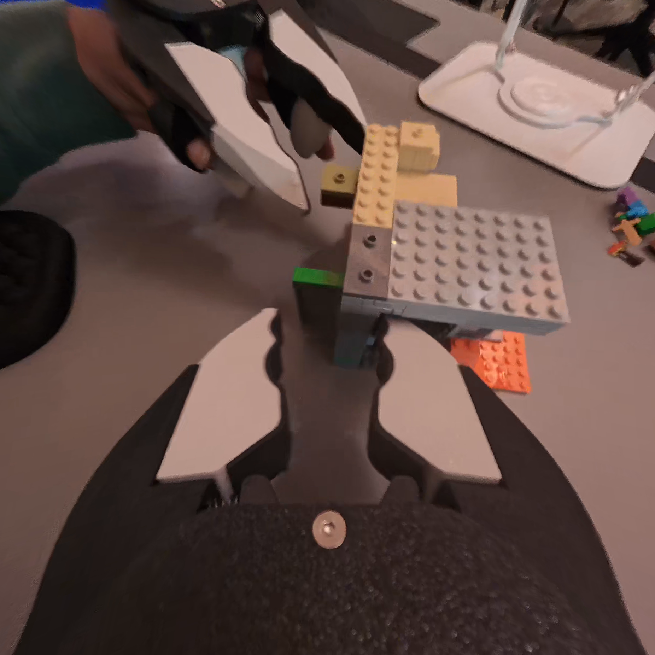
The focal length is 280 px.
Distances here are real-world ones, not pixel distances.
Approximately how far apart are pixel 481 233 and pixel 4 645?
28.1 centimetres

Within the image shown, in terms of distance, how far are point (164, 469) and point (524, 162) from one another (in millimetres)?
365

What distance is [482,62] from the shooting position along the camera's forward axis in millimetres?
341

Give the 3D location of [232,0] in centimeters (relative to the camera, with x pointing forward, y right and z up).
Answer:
(14.4, -4.8, 16.4)

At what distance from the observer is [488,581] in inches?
1.70

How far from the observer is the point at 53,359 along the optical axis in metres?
0.188

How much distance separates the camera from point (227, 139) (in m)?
0.135

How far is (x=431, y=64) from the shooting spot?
34.4cm

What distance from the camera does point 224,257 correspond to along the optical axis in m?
0.224

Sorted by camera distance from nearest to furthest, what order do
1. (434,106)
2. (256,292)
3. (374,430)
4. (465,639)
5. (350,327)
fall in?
(465,639) → (374,430) → (350,327) → (256,292) → (434,106)

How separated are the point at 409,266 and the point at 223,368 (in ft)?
0.243

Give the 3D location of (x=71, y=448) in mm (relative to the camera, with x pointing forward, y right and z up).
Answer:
(167, -150, -71)

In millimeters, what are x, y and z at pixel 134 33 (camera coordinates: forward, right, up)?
(126, -85, 129)

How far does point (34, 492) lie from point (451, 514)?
0.221 m

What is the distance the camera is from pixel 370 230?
4.40 inches

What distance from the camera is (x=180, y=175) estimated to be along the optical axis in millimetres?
258

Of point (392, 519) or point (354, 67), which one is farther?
point (354, 67)

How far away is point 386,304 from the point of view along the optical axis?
0.104 meters

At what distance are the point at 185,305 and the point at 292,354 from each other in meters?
0.086

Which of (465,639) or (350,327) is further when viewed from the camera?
(350,327)

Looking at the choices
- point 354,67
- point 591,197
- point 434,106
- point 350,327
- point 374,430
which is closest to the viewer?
point 374,430

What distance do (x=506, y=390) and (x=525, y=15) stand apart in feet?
8.160

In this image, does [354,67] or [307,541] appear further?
[354,67]
